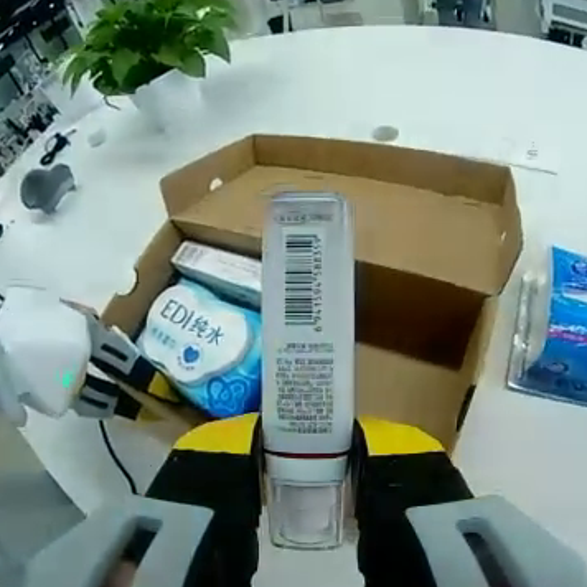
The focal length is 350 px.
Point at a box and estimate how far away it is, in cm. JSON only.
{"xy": [437, 215], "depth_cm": 28.7}
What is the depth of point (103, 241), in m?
0.495
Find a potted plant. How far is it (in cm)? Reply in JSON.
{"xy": [144, 45], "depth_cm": 50.2}
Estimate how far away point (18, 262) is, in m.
0.562
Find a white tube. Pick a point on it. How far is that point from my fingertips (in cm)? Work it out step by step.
Where the fingertips would meet: at (325, 405), depth ≈ 12.8 cm
White tube: at (309, 238), depth ≈ 10.0 cm
Ahead = object depth - fingertip depth = 10.0 - 12.8 = -2.8 cm
Right of the fingertips ≈ -0.8 cm
Down from the fingertips ≈ -6.3 cm
Total distance = sqrt(ahead^2 + right^2 + down^2) = sqrt((-2.8)^2 + (-0.8)^2 + (-6.3)^2) = 6.9 cm
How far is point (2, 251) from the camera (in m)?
0.633
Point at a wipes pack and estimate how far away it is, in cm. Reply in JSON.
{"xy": [201, 338], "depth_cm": 26.5}
